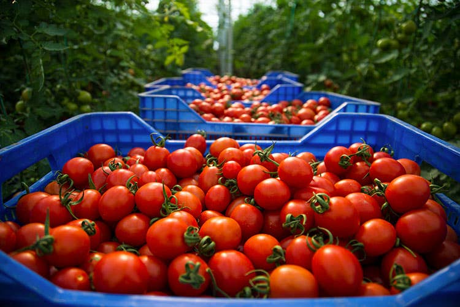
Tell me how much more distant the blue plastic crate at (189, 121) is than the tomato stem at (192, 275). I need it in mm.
approx. 440 millimeters

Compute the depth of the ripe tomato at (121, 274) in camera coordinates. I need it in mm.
approx. 409 millimeters

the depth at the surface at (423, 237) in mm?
approx. 468 millimeters

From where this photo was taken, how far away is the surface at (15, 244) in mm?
approx. 460 millimeters

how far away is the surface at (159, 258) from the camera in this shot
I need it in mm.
approx. 474 millimeters

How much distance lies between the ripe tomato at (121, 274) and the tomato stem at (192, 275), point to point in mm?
approx. 71 millimeters

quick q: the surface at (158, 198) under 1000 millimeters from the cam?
yes

